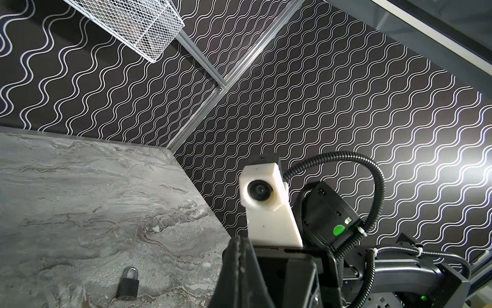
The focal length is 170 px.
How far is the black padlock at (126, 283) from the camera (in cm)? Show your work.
Real size ~ 3.4 cm
Opposite edges: (119, 282), (138, 285)
Size in the image = sqrt((138 - 119)**2 + (285 - 282)**2) = 19 px
Distance from the camera = focal length * real size / size in the image = 170 * 3.4 / 19 = 30.4 cm
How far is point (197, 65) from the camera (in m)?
0.645
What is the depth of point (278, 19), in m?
0.749
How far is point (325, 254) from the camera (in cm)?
14.4
